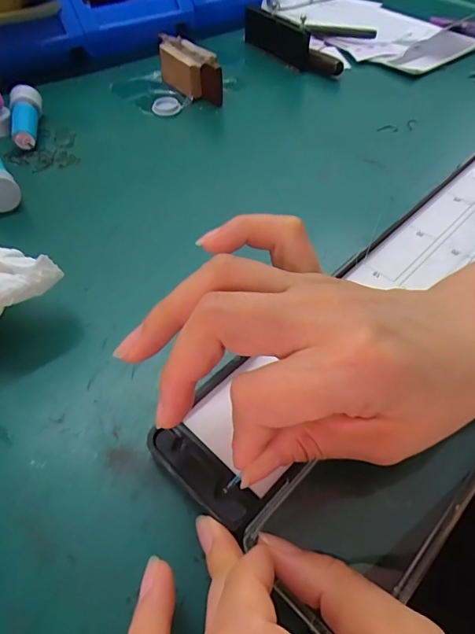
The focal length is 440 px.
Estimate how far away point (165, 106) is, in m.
0.382
